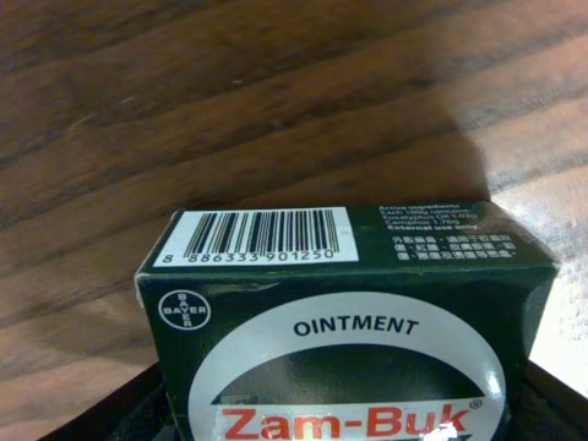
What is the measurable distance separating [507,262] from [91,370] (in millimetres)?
101

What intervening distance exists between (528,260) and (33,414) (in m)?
0.13

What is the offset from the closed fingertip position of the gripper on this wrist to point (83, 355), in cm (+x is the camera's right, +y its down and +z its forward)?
(-6.0, 0.0, 0.8)

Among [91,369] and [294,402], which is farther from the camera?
[91,369]

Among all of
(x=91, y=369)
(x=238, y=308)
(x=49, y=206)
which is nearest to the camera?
(x=238, y=308)

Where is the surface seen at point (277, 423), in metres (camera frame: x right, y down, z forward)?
(-0.003, 0.035, 0.069)

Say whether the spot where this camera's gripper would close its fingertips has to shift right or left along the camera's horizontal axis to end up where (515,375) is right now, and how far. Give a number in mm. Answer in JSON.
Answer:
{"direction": "right", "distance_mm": 30}

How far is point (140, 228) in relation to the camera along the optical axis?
86 mm

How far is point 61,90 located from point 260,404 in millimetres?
65

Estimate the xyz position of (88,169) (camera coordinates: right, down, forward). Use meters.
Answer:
(-0.039, -0.010, 0.080)

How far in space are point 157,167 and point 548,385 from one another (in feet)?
0.27

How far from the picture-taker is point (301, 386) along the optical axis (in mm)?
66

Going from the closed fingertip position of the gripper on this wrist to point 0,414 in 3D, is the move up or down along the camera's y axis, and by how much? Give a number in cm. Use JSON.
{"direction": "down", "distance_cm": 1.8}

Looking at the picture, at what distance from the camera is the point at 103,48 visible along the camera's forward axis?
0.231ft

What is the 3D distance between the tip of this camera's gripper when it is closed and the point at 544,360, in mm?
60

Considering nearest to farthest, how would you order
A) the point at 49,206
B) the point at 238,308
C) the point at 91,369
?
the point at 238,308 → the point at 49,206 → the point at 91,369

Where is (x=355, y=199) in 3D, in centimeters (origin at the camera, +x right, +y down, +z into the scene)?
(1.3, -0.4, 8.2)

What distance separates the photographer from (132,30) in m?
0.07

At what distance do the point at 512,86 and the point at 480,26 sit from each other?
1.3 cm

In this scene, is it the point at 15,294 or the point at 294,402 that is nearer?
the point at 294,402

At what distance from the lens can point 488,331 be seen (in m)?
0.06

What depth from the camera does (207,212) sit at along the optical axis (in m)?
0.08

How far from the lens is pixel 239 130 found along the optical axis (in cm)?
7.6

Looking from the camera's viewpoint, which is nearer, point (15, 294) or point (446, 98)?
point (446, 98)

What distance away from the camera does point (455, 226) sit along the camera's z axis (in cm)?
7.0

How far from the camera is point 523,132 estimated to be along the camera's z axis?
76 millimetres

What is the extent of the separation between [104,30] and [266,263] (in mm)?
48
